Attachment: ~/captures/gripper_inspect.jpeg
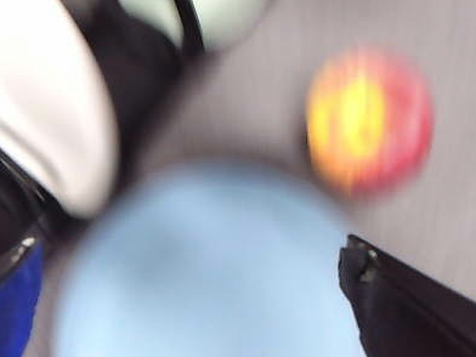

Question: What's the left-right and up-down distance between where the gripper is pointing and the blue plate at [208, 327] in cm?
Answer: right 0.9 centimetres, down 14.5 centimetres

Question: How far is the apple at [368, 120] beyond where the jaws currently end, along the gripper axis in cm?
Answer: 14.8 centimetres

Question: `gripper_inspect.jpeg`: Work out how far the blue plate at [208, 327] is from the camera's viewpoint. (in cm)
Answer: 32.7 centimetres

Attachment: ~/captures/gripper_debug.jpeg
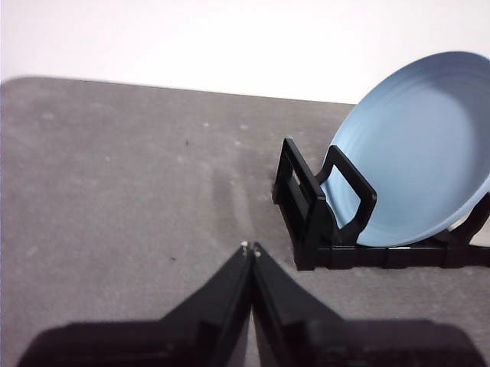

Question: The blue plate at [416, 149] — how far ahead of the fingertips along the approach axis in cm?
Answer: 22.0 centimetres

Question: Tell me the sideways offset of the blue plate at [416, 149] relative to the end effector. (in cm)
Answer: right 16.4 centimetres

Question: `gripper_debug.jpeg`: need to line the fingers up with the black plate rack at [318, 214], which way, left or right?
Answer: right

